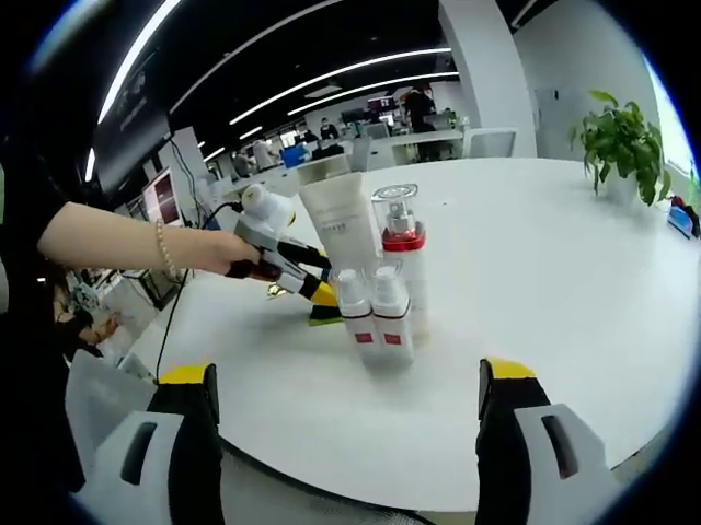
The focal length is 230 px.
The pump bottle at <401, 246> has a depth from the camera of 193 millimeters.
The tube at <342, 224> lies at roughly 211 millimeters from the camera.
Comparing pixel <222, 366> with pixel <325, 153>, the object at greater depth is pixel <325, 153>.
